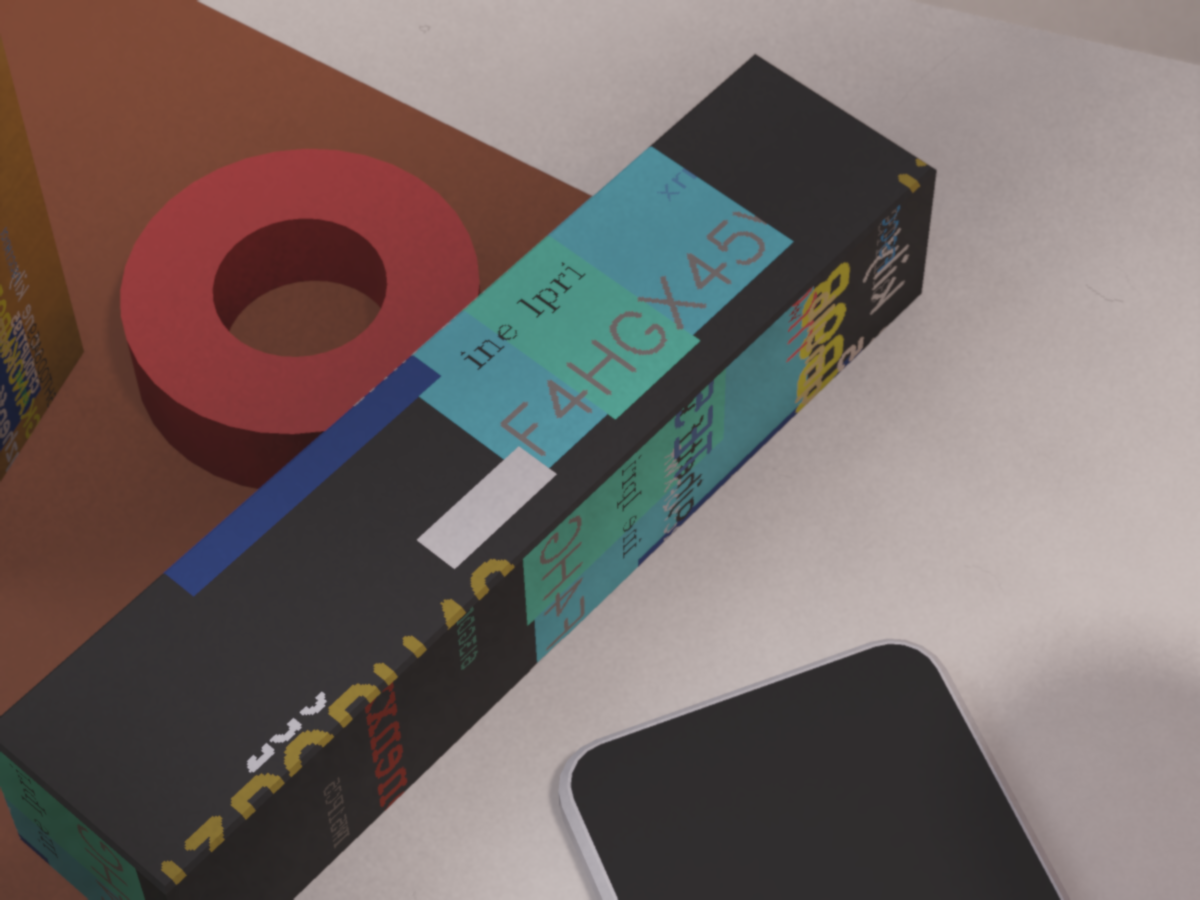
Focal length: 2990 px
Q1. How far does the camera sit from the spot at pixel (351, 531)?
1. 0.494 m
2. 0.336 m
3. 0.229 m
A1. 1

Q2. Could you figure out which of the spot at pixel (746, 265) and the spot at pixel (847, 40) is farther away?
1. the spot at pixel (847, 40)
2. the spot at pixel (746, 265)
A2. 1

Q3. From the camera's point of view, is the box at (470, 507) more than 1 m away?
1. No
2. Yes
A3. 1

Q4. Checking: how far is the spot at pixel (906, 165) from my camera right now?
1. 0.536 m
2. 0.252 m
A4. 1

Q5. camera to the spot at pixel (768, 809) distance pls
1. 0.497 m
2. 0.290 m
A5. 1

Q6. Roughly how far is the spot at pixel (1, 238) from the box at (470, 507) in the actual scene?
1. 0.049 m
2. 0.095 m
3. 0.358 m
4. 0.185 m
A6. 2

